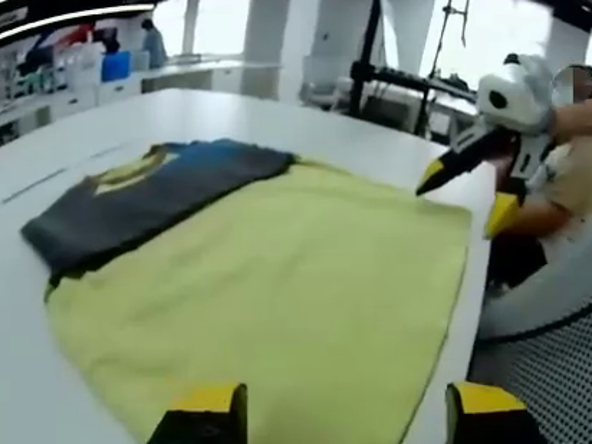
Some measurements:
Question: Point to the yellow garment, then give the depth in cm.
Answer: [283, 295], 20.1 cm

